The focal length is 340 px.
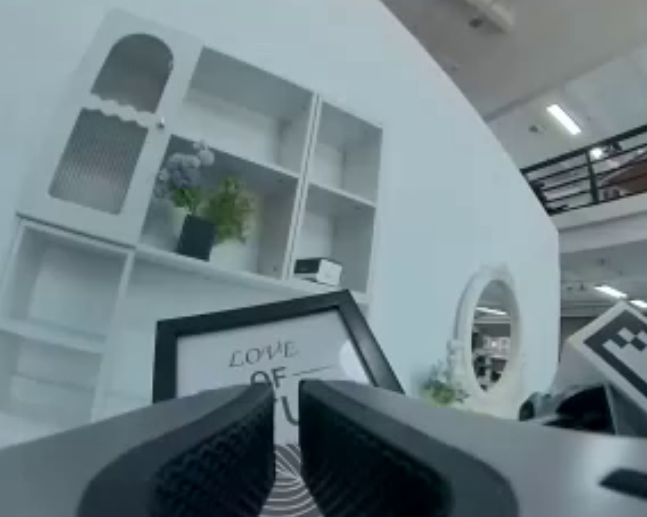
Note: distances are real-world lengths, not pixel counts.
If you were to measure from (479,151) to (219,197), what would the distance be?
5.400 feet

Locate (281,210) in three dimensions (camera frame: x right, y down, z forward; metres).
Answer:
(-0.129, -0.147, 1.045)

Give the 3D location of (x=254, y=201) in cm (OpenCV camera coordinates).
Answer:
(-22.9, -18.9, 111.1)

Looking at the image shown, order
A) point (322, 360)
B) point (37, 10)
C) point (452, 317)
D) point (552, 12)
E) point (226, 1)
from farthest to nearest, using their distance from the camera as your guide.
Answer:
point (552, 12) > point (452, 317) > point (226, 1) > point (37, 10) > point (322, 360)

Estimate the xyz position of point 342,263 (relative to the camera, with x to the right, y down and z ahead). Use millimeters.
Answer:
(68, 16, 1202)

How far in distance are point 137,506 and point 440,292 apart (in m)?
1.658

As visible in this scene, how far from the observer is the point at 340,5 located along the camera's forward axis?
1543mm

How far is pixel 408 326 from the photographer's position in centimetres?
146.8

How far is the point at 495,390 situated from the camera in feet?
5.553

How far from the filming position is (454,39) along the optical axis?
4676mm

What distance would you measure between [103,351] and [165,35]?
2.910 ft

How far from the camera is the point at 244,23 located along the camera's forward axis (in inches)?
48.97

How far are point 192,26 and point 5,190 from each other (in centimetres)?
93.9

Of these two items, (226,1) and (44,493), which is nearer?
(44,493)

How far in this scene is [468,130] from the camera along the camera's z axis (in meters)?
1.914

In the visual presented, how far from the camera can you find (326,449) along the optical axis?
3.81 inches

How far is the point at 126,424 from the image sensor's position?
7.6cm

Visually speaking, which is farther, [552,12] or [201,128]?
[552,12]

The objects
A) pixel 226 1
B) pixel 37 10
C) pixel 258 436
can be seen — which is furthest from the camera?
pixel 226 1

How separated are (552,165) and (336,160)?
181.84 inches

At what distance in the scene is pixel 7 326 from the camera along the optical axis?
1.914 feet

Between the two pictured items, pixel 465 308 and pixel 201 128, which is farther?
pixel 465 308

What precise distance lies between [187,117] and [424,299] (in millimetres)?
1232
